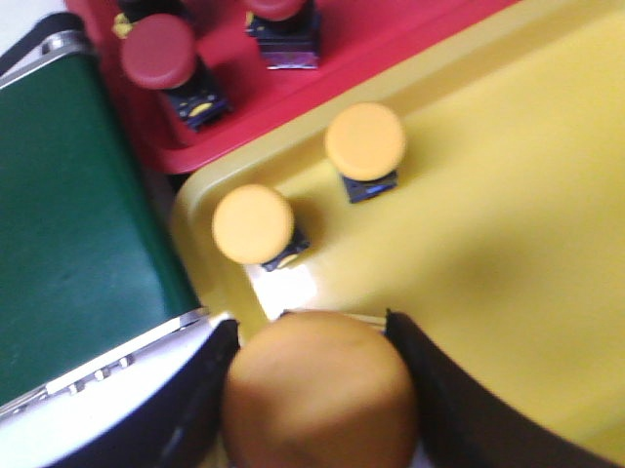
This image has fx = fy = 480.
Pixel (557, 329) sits 27.5cm from the camera.
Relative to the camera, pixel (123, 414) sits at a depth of 30.1cm.
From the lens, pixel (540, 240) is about 28.2cm away.
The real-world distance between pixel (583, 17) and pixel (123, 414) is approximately 37.1cm.
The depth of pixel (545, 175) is 28.6cm.
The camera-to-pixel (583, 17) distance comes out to 28.8cm.
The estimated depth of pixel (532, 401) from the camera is 27.3cm.
